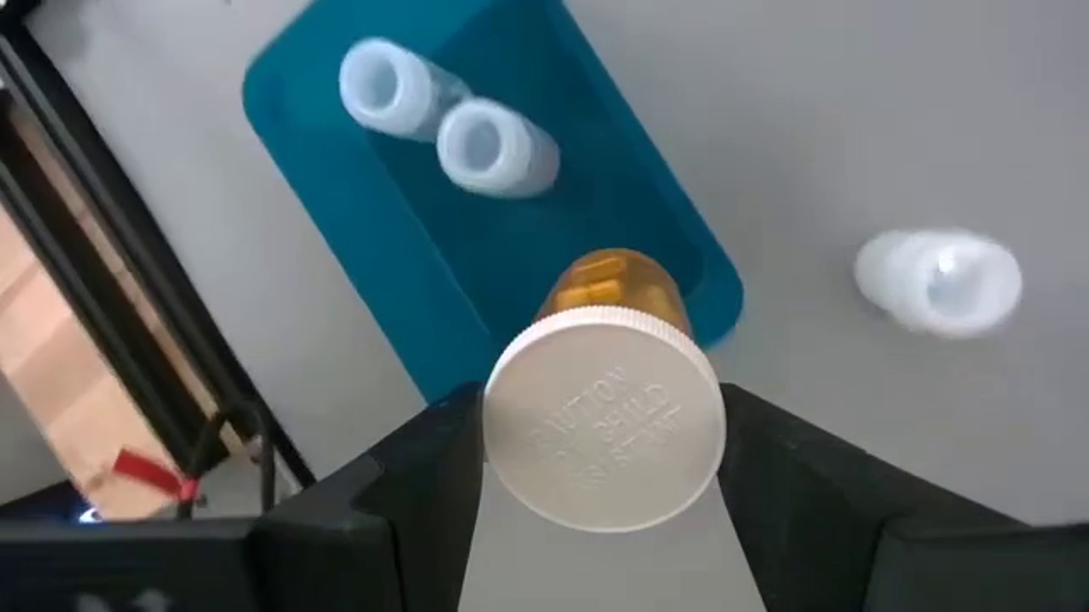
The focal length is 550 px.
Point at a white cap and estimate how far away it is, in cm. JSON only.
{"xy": [603, 396], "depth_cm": 8.3}
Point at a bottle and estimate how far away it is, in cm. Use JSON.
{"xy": [399, 92], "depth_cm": 20.5}
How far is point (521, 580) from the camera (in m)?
0.304
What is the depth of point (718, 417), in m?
0.086
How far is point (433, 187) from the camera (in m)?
0.273
